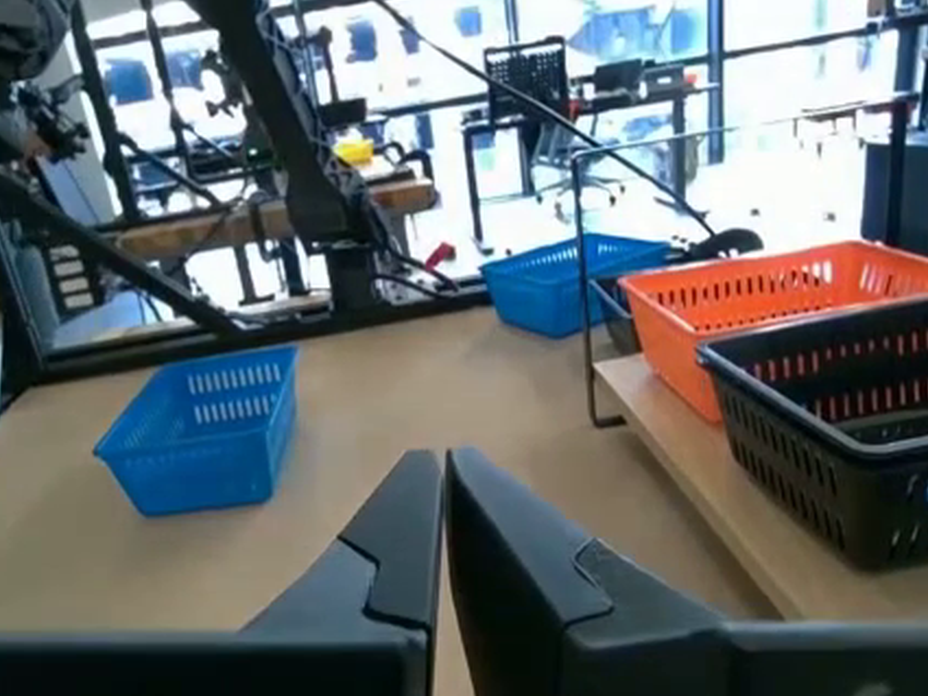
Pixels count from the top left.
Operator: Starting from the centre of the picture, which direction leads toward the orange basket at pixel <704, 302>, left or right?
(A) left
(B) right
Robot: (B) right
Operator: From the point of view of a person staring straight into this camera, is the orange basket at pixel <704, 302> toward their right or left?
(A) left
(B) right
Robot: (A) left
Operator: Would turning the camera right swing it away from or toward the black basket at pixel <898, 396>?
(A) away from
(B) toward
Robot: (B) toward
